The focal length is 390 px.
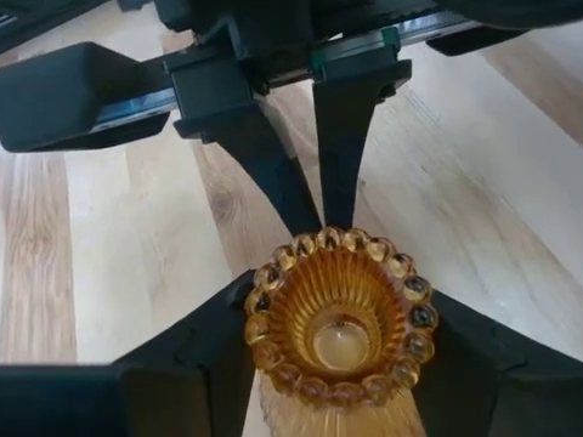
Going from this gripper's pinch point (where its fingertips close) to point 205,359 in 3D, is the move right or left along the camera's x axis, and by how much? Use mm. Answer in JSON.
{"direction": "left", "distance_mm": 23}

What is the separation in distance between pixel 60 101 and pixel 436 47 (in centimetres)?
13.6

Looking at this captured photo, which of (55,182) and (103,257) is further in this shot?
(55,182)

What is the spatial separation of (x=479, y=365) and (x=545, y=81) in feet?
0.637

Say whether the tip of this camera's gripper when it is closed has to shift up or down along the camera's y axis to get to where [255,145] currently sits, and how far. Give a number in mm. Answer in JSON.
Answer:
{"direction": "up", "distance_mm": 43}

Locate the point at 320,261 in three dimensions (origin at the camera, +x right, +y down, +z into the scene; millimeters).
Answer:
(6, 9, 86)

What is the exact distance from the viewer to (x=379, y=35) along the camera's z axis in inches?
4.68

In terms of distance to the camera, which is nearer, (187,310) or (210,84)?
(210,84)

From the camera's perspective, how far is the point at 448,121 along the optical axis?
0.671ft

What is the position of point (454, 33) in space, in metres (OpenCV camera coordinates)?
(0.059, -0.067, 0.144)

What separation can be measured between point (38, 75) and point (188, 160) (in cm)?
12.2

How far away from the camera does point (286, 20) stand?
10.9 cm

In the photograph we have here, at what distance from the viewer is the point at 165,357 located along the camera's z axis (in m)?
0.062

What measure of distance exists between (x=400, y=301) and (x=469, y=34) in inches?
4.61

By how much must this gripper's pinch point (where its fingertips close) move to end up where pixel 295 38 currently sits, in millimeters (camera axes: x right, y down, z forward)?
(-9, -70, 2)

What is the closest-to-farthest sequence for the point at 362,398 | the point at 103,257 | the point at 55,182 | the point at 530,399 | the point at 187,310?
the point at 530,399 < the point at 362,398 < the point at 187,310 < the point at 103,257 < the point at 55,182

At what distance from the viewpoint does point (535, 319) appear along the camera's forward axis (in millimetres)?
150

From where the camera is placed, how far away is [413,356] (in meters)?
0.075

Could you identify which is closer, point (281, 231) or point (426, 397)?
point (426, 397)

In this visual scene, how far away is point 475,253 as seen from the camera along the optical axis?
0.168 metres

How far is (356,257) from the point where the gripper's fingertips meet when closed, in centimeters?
2.7

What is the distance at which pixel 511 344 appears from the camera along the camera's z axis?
0.065 meters

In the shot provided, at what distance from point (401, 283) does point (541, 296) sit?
0.347ft

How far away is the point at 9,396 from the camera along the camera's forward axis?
0.035m

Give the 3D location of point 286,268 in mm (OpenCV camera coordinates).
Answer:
(-1, 11, 85)

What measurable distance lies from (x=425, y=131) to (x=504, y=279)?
8.5cm

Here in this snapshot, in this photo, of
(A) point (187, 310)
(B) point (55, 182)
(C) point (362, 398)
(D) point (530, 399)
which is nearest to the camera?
(D) point (530, 399)
